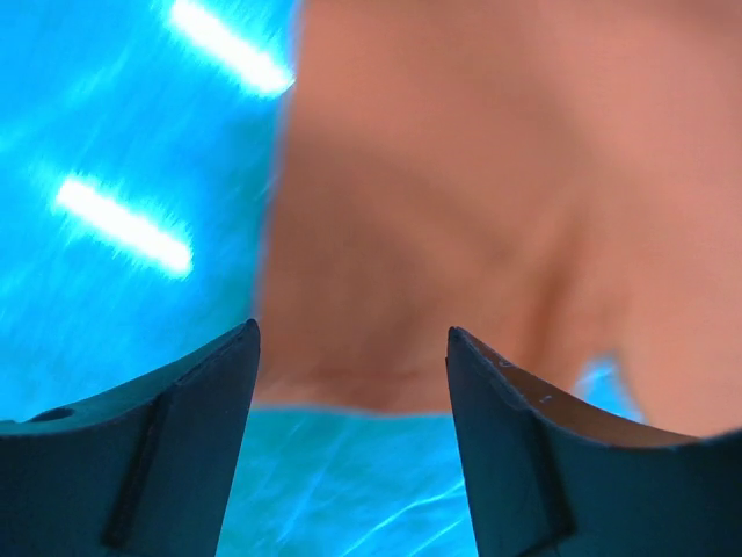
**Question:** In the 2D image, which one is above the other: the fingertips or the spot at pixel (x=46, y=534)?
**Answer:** The fingertips

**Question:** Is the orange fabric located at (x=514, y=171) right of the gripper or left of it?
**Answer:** Right

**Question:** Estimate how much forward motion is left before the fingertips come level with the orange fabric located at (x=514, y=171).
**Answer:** Approx. 7.4 centimetres

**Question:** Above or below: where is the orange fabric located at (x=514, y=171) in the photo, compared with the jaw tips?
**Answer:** Above

